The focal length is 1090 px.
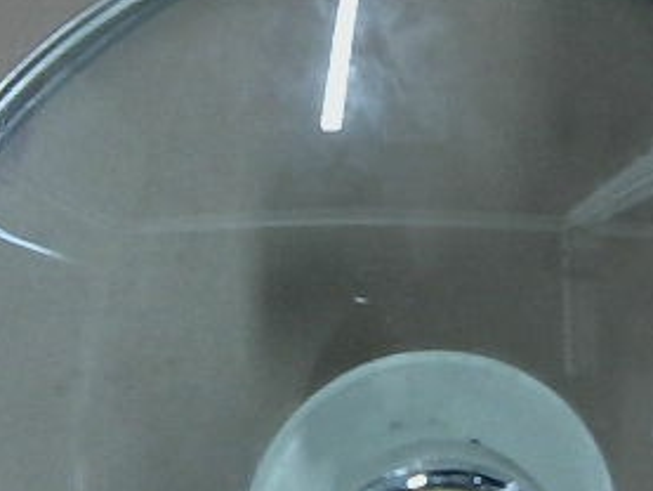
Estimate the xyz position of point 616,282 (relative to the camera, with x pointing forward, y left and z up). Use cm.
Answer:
(22.9, -6.2, -0.8)

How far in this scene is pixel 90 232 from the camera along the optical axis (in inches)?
9.20

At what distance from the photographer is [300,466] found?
195 millimetres

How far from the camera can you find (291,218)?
0.232 metres

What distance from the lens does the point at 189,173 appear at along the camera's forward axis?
23.0cm

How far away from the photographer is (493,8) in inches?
8.78

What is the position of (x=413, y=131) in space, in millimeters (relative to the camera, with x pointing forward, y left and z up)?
(228, -18, 24)

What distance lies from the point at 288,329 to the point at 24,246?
0.057 meters

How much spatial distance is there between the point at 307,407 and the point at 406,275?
0.040 meters

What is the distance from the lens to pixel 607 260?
229 millimetres

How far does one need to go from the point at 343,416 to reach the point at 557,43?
0.089 m

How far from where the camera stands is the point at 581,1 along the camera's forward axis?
221mm

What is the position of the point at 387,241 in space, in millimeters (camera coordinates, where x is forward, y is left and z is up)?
(232, -13, 1)

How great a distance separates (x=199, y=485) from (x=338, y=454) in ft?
0.198

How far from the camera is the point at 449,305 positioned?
9.18 inches

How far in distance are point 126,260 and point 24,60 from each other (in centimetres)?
4.5

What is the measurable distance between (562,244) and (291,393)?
0.066 meters

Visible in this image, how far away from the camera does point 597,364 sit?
0.232 metres
